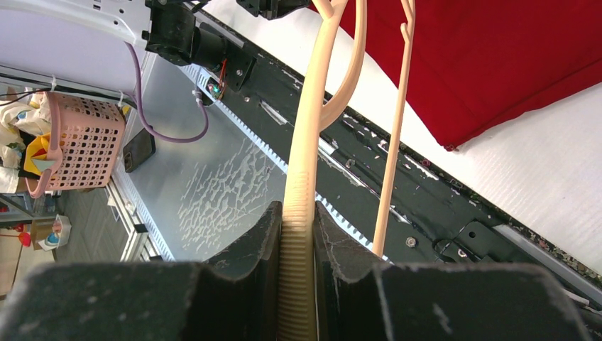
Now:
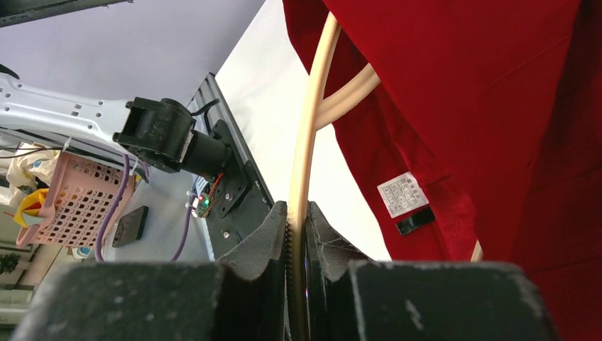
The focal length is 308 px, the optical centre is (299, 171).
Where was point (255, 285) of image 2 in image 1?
on the gripper
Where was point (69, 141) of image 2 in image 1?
[55, 79]
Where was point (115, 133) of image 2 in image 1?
[143, 31]
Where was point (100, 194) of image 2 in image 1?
[97, 130]
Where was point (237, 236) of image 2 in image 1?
[258, 97]
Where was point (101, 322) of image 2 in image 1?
on the gripper
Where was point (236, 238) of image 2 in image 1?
[257, 98]
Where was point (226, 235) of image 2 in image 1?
[247, 99]
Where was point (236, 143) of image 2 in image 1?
[226, 34]
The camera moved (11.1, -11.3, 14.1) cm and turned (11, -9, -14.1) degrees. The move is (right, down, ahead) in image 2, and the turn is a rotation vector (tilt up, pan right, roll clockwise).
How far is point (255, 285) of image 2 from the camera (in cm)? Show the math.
Same point in image 1: it moves with the camera, so can't triangulate
Depth by eye ≈ 4.3 cm
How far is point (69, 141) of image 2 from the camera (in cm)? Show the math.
Same point in image 1: (55, 79)
Lens distortion: small
Corrected for the turn = (55, 79) rotated by (-11, 9, 14.1) degrees = (153, 103)
Shift in x = 153 − 69 = 84 px
Pixels from centre = 153 − 299 = -146 px
Depth = (focal length × move right − pixels from centre × move ahead) ÷ shift = (308 × 11.1 − (-146) × 14.1) ÷ 84 = (3418.8 − (-2058.6)) ÷ 84 = 5477.4 ÷ 84 = 65.2 cm
